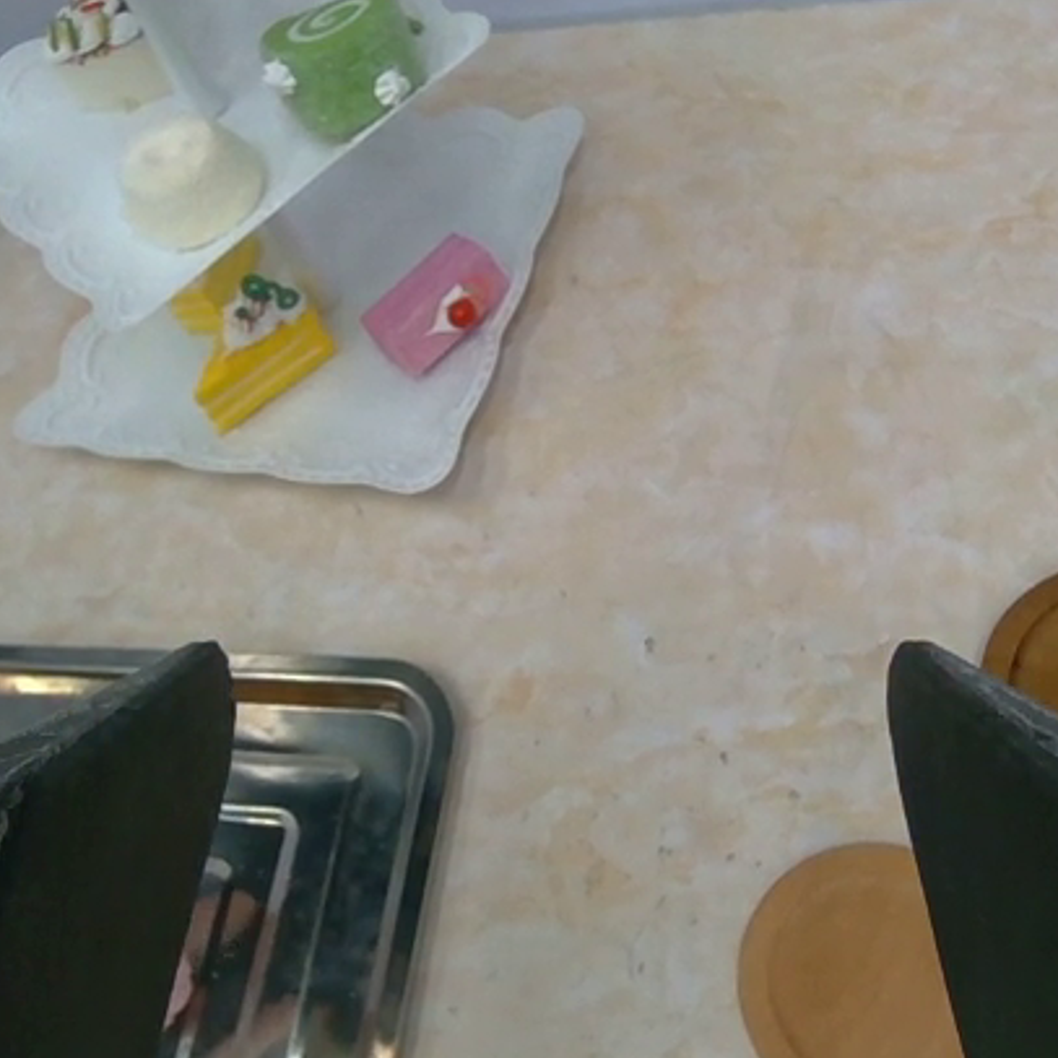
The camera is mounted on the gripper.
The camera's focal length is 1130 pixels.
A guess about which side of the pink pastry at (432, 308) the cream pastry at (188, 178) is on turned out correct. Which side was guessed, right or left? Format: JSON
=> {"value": "left"}
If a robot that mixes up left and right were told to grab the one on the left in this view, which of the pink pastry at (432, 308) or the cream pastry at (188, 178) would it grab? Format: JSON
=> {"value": "the pink pastry"}
